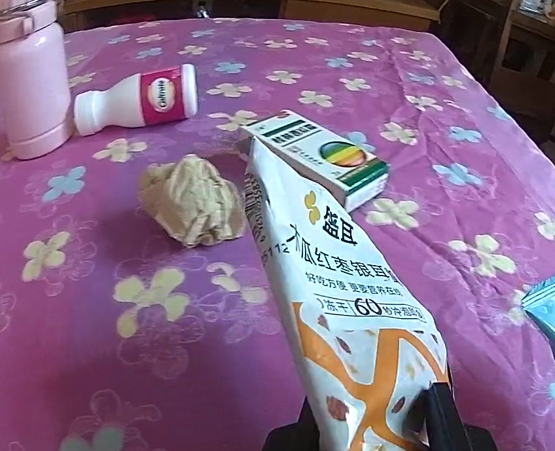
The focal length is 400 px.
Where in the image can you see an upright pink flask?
[31, 64]

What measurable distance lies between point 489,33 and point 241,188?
1319mm

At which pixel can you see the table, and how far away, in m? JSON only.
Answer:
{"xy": [47, 339], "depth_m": 0.190}

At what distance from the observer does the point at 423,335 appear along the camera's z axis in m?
0.121

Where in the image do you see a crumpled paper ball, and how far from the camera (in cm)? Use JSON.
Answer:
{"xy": [191, 199], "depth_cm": 21.6}

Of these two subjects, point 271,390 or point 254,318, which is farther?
point 254,318

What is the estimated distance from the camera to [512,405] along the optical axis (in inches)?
6.61

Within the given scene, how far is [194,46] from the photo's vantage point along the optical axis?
0.520 metres

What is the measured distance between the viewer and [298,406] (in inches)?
6.73

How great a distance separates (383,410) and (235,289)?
14.1 centimetres

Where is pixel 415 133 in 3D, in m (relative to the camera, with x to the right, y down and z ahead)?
(0.131, -0.094, 0.371)

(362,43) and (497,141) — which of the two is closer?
(497,141)

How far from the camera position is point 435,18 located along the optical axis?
4.072ft

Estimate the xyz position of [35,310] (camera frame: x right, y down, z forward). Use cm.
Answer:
(-14.6, 4.1, 20.3)

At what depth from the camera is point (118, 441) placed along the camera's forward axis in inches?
6.05

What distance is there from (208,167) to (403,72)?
38.1cm

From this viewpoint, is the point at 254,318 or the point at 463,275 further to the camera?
the point at 463,275

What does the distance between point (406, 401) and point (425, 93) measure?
44.6cm

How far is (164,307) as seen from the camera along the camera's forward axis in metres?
0.209

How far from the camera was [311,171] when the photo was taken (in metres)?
0.261
